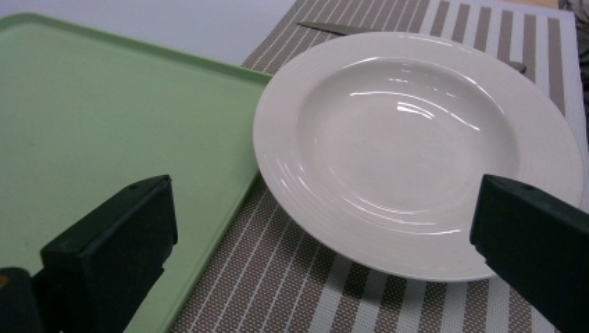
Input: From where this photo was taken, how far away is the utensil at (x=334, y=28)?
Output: 33.3 cm
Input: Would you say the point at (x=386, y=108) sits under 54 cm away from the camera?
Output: yes
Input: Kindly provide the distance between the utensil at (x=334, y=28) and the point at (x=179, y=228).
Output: 26.3 cm
